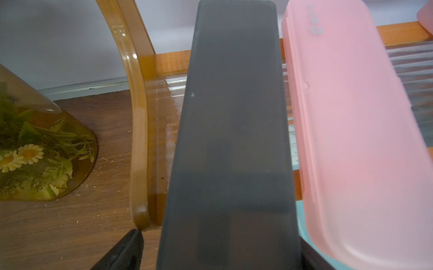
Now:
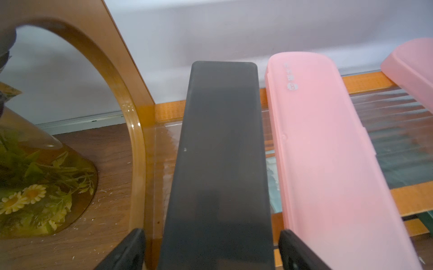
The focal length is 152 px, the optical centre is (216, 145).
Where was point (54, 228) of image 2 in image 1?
[56, 193]
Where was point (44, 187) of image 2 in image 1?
[41, 148]
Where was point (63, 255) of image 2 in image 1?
[67, 219]
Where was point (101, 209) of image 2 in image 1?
[103, 177]
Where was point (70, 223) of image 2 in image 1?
[72, 189]
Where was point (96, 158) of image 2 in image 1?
[95, 127]
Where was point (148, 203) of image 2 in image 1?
[150, 154]
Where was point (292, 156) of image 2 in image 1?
[314, 107]
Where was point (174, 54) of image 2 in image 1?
[175, 8]
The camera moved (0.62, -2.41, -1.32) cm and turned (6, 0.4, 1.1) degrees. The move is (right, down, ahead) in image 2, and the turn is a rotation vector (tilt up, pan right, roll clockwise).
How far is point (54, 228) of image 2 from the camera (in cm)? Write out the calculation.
In image 1: (56, 193)
Lens distortion: small, but non-square pixels can throw off triangulation
Depth ≈ 24.7 cm
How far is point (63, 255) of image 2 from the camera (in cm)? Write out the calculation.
In image 1: (67, 219)
Lens distortion: small, but non-square pixels can throw off triangulation
Depth ≈ 24.8 cm
